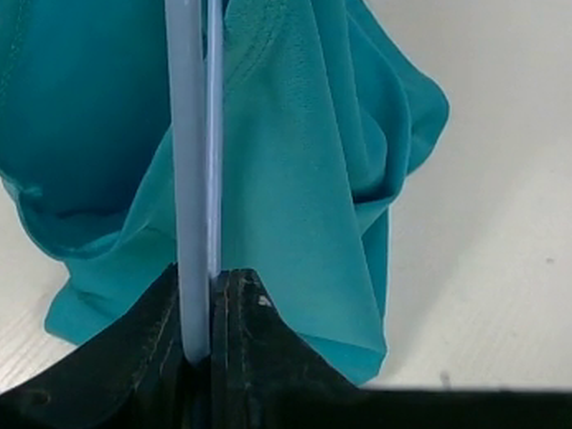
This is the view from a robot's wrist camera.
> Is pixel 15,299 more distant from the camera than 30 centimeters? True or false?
True.
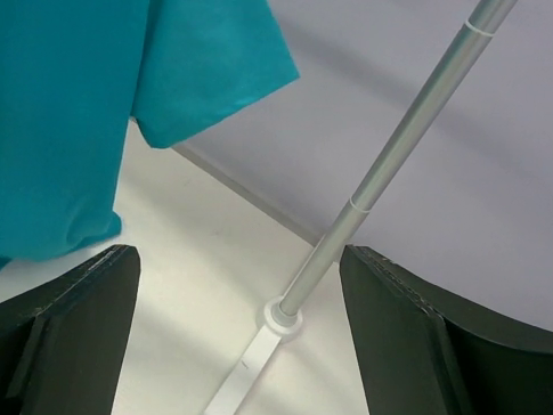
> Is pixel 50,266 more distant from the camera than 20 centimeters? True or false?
True.
